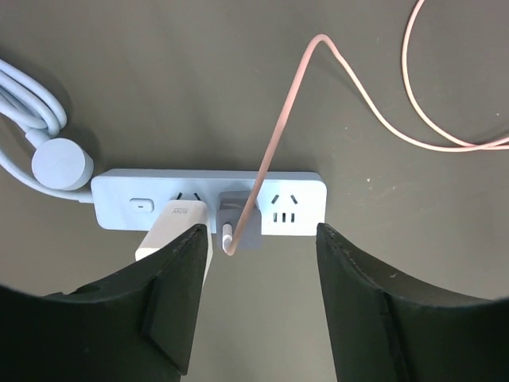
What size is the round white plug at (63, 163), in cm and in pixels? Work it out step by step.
Physical size ≈ 3.6 cm
Opposite edges: (43, 184), (80, 147)
Size in the image = √((80 − 43)² + (184 − 147)²) = 52 px
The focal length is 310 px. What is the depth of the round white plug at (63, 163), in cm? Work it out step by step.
Distance = focal length × physical size / size in the image = 310 × 3.6 / 52 = 21.5 cm
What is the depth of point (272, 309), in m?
0.29
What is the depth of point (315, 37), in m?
0.21
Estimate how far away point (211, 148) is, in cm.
24.0
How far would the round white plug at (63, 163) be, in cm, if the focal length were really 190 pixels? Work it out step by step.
Distance = focal length × physical size / size in the image = 190 × 3.6 / 52 = 13.2 cm
